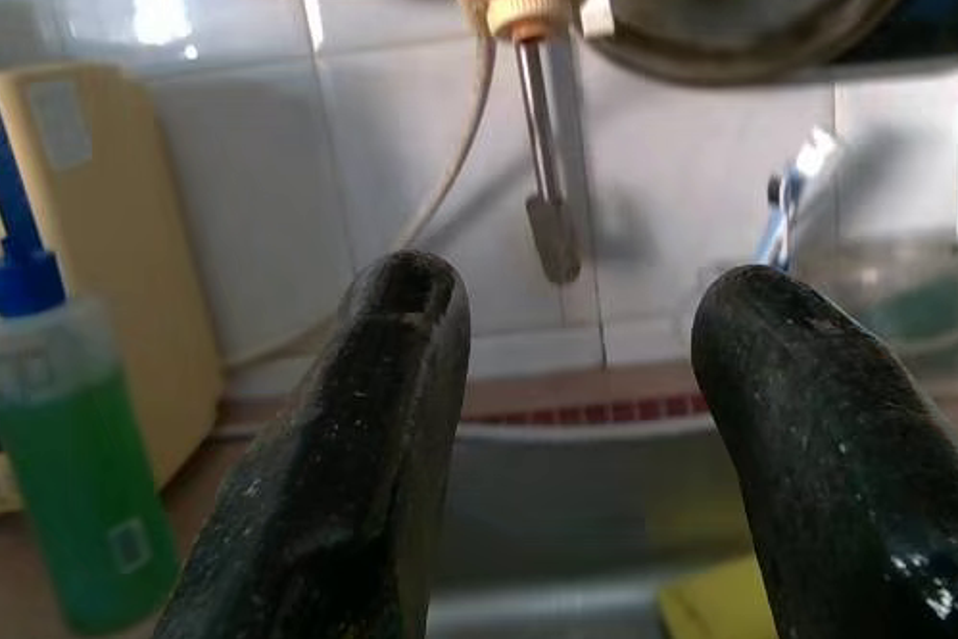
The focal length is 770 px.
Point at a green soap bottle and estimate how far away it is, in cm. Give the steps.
Position in the image: (47, 350)
Edge pixels: (15, 254), (128, 625)
Size in the image = √((128 − 15)² + (625 − 254)²) = 388 px
Actual size ≈ 20.1 cm
Depth = focal length × actual size / size in the image = 770 × 20.1 / 388 = 39.9 cm
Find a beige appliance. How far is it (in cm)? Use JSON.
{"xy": [47, 154], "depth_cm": 42.3}
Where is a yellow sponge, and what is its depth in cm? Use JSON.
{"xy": [717, 611], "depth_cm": 53.7}
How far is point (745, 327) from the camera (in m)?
0.091
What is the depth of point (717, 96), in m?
0.578
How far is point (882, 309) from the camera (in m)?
0.501
